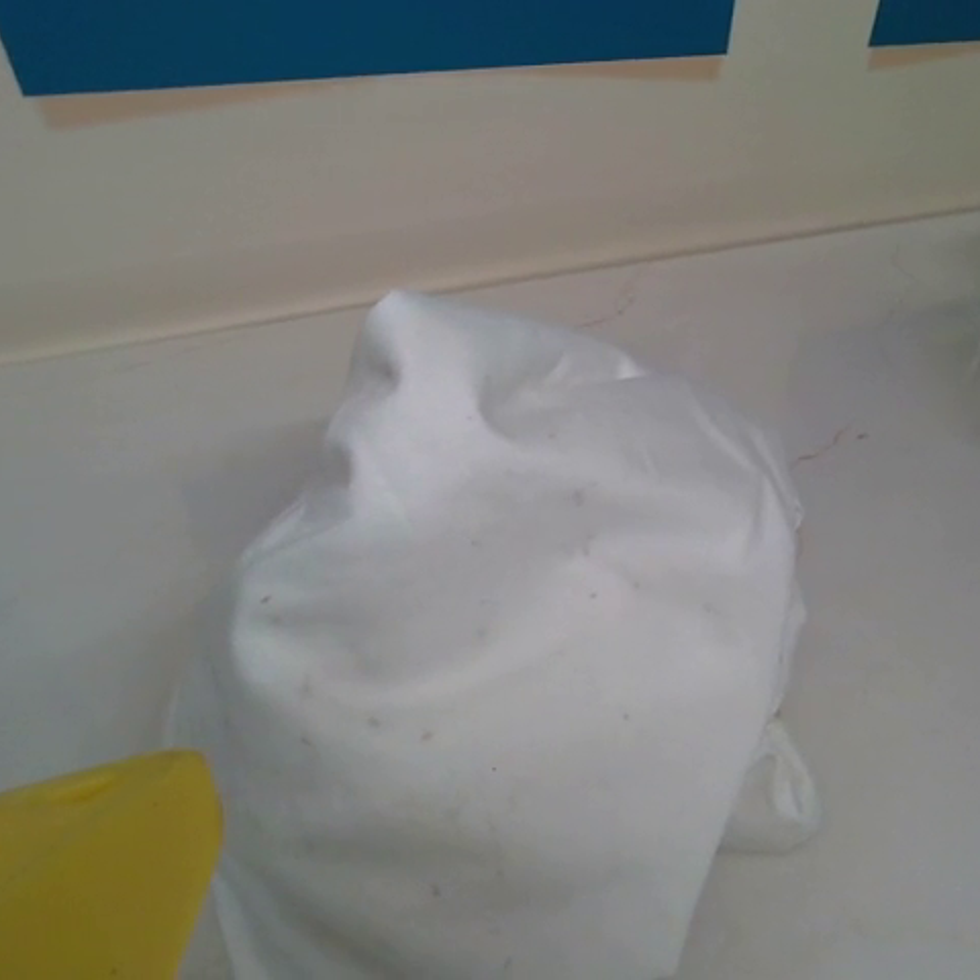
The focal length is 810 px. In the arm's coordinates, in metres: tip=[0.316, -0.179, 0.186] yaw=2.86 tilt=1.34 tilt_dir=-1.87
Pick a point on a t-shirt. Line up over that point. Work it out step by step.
T-shirt: at (521, 674)
Going straight down, the gripper lands: below the picture
Offset right in the picture: about -0.018 m
Offset up in the picture: about 0.093 m
Picture right, in the arm's axes = (cos(yaw), sin(yaw)) = (cos(2.86), sin(2.86)) = (-0.961, 0.278)
Picture up, in the arm's axes = (-sin(yaw), cos(yaw)) = (-0.278, -0.961)
Move = offset right * picture right + offset up * picture up = -0.018 * (-0.961, 0.278) + 0.093 * (-0.278, -0.961) = (-0.009, -0.094) m
Target = tip + move = (0.316, -0.179) + (-0.009, -0.094) = (0.307, -0.273) m
Distance to move = sqrt((-0.009)^2 + (-0.094)^2) = 0.094 m
Already lined up (within 0.02 m)? 0.094 >= 0.02, so no
